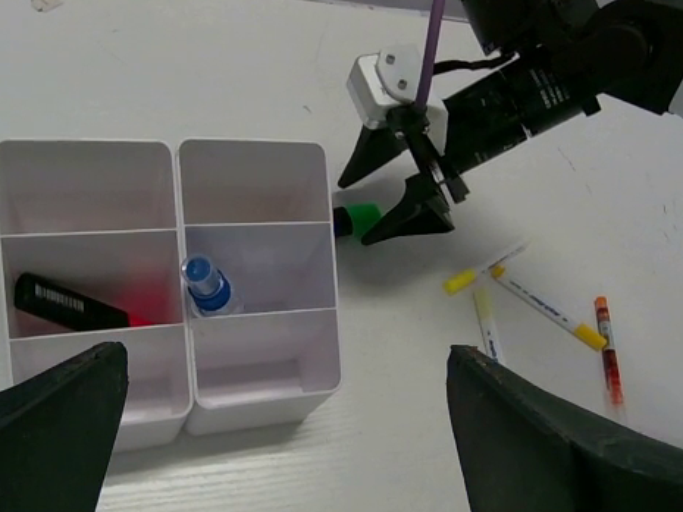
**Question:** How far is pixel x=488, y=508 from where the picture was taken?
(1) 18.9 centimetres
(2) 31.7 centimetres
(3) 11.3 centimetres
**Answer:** 3

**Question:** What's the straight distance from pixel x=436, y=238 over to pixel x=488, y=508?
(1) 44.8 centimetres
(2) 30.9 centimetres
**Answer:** 1

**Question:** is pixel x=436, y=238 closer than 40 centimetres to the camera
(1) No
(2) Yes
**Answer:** 1

